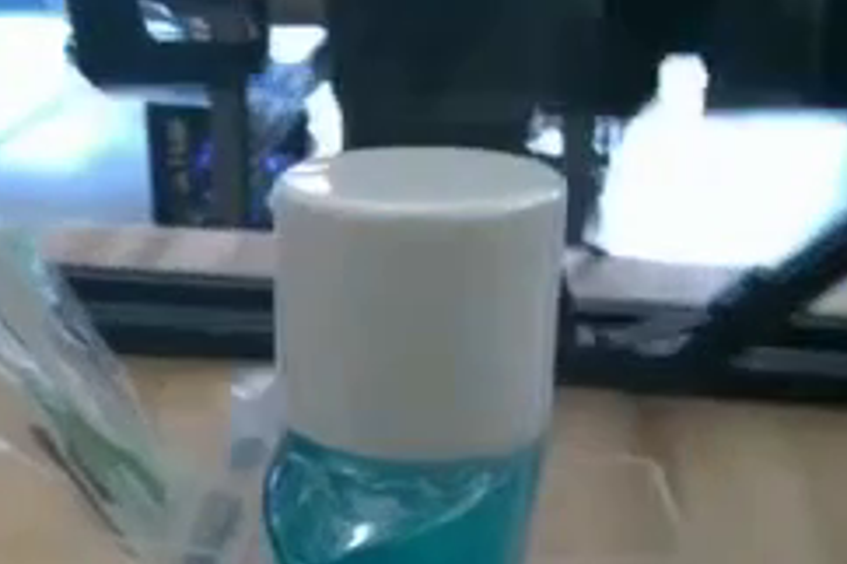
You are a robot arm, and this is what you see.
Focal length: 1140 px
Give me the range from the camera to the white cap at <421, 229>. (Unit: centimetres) 7.9
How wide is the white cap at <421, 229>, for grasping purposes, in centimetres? 2.1
